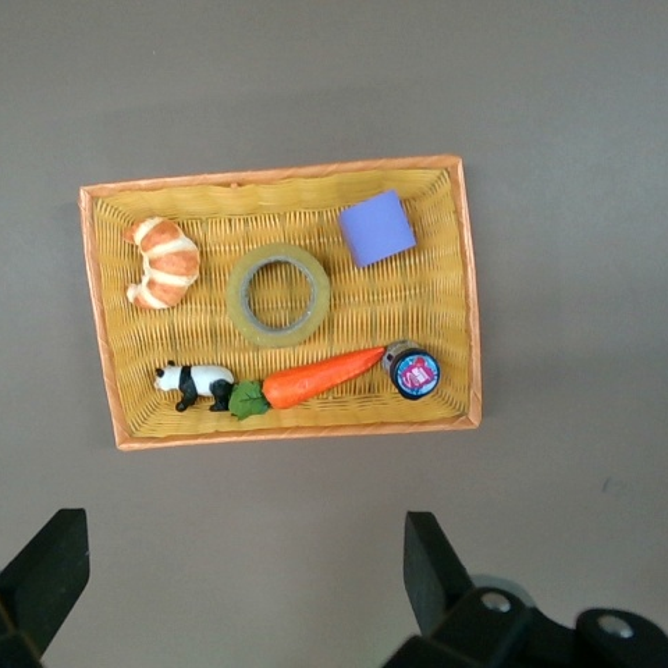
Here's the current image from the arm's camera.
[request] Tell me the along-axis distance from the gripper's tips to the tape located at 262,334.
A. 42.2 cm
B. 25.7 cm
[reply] A. 42.2 cm
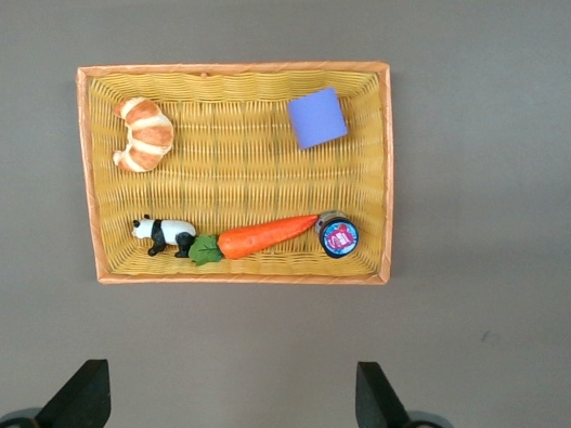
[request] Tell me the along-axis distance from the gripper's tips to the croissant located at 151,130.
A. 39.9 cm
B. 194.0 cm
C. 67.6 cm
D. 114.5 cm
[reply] A. 39.9 cm
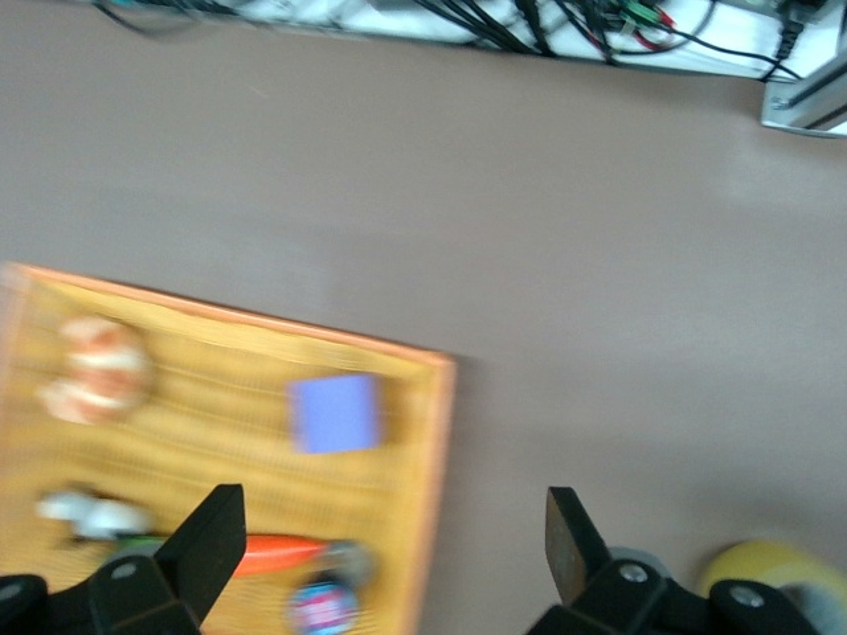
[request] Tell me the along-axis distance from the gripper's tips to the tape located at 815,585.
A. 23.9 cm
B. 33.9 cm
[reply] A. 23.9 cm
